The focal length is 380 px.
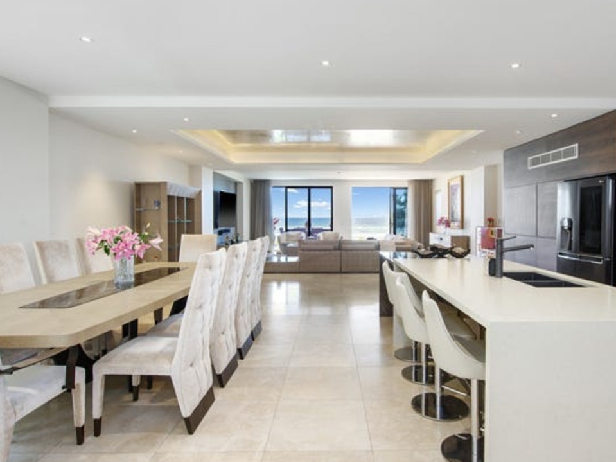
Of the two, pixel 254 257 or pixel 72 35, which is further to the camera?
pixel 254 257

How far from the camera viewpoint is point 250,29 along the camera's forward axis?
261cm

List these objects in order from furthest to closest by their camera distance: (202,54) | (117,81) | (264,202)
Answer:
(264,202) > (117,81) > (202,54)

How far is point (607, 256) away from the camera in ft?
12.7

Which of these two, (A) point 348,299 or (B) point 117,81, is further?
(A) point 348,299

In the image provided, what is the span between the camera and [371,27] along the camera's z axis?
8.23 feet

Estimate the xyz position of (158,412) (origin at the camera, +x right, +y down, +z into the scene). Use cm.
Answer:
(-96, 118, 253)

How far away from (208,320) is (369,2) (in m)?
2.19

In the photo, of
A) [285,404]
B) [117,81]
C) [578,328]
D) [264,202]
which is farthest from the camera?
[264,202]

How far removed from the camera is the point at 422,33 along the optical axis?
254cm

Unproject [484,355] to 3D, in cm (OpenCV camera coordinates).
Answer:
(94, 66, 193)

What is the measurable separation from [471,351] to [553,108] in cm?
322

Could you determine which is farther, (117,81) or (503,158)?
(503,158)

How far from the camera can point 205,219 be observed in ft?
28.0

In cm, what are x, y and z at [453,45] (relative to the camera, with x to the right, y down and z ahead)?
(108, -137, 271)

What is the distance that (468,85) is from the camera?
3522mm

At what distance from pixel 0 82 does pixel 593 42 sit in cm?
499

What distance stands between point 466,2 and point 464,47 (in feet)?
2.01

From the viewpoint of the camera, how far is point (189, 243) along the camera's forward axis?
190 inches

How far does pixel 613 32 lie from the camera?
94.5 inches

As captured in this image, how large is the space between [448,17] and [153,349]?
2.76 m

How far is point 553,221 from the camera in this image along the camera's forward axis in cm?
484

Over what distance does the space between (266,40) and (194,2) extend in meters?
0.58
